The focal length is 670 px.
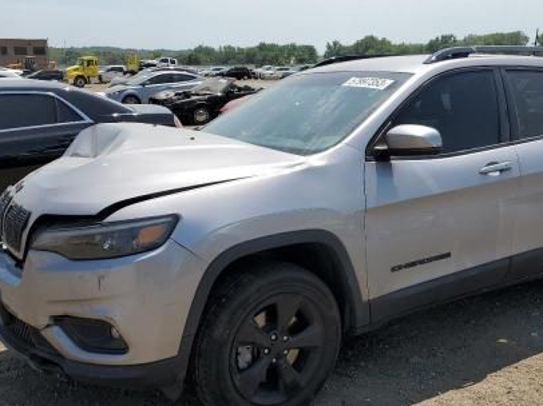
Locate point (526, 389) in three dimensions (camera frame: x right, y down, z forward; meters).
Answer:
(1.38, 1.01, 3.52)

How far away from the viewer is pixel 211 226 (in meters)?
2.89

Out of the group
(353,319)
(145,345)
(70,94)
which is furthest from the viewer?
(70,94)

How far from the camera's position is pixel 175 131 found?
13.2 feet

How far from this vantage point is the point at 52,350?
119 inches

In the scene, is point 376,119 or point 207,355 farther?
point 376,119

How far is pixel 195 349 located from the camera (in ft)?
9.81

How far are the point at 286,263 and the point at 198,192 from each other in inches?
22.0

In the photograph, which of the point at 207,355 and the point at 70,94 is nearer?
the point at 207,355

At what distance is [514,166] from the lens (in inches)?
154

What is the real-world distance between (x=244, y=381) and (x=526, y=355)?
1867 mm

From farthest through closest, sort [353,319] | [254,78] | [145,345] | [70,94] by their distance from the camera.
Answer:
1. [254,78]
2. [70,94]
3. [353,319]
4. [145,345]

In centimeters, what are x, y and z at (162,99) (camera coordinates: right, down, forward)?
(-320, -305, 2038)

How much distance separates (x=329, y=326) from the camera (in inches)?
129

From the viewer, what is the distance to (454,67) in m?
3.89

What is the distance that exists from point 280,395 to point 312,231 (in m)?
0.81

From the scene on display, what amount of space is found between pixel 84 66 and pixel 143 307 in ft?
196

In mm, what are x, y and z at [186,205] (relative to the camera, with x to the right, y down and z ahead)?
(-357, 10, 2893)

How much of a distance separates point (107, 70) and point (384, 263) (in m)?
72.0

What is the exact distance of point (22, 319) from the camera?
123 inches

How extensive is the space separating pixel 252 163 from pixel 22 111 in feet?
15.8

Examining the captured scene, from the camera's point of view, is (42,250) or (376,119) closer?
(42,250)

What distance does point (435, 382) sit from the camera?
11.9ft
